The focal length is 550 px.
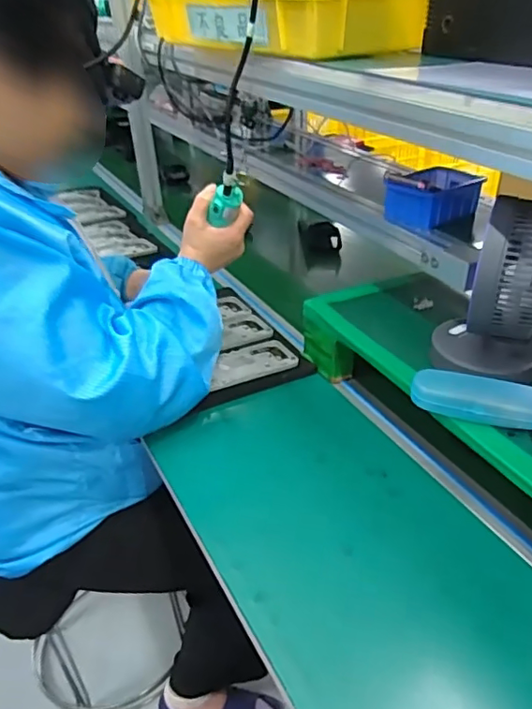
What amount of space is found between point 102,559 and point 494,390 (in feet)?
2.144

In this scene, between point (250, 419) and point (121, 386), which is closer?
point (121, 386)

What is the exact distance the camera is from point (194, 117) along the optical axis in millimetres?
1355

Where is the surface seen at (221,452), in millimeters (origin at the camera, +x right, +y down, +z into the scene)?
(-59, 134, 739)

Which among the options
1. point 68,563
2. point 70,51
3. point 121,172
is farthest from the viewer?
point 121,172

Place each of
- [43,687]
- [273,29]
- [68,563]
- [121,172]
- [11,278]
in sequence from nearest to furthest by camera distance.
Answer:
[11,278], [273,29], [68,563], [43,687], [121,172]

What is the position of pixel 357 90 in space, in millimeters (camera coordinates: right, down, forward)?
(115, -324, 711)

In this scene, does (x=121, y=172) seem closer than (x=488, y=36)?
No

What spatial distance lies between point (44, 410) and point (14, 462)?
5.10 inches

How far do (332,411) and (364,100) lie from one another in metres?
0.411

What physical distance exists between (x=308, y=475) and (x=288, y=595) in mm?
182

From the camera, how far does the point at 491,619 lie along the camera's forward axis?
51.6 cm

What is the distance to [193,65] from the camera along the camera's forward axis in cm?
108.9

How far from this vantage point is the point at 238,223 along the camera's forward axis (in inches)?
31.90

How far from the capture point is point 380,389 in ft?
2.767

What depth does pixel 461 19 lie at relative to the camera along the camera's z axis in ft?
2.547

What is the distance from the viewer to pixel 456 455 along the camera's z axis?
718 millimetres

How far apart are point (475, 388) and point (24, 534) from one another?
0.639 meters

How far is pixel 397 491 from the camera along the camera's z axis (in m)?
0.653

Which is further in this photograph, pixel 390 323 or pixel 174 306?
pixel 390 323

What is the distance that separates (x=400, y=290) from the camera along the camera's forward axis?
887mm

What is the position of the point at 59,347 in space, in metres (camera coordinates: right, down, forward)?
(-0.232, -0.005, 0.644)

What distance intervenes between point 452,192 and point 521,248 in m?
0.256
